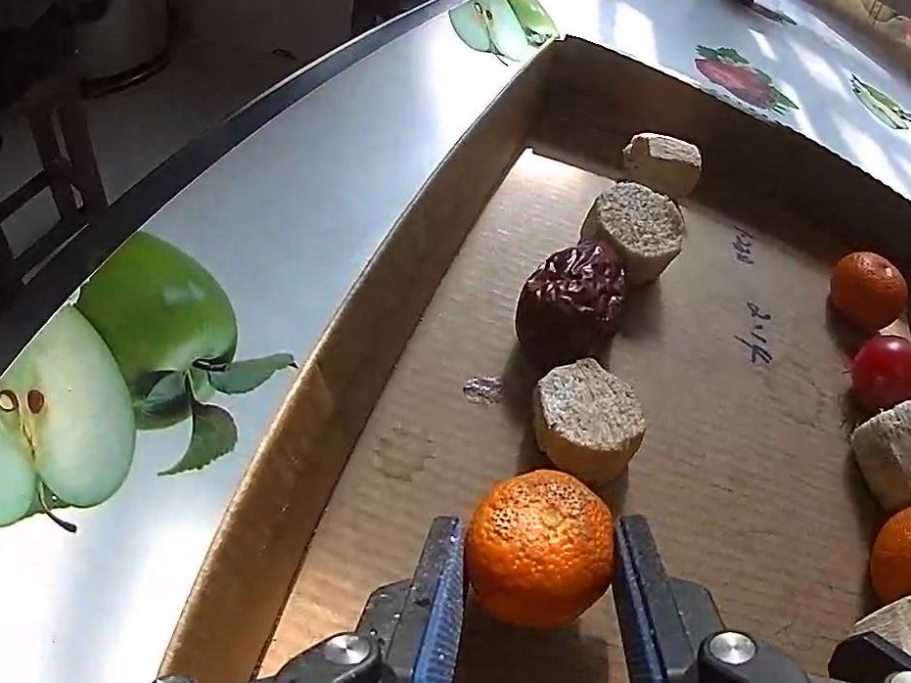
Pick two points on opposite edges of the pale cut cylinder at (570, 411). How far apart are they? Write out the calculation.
Real size ≈ 2.9 cm
Opposite edges: (536, 386), (633, 456)
Apparent size = √((633 - 536)² + (456 - 386)²) = 120 px
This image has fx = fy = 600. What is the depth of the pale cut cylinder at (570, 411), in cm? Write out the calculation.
Distance = focal length · real size / apparent size = 600 · 2.9 / 120 = 14.5 cm
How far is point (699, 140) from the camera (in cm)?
24.2
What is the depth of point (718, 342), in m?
0.194
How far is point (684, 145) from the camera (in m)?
0.218
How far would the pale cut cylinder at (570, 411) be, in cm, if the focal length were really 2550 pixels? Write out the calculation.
Distance = focal length · real size / apparent size = 2550 · 2.9 / 120 = 61.6 cm
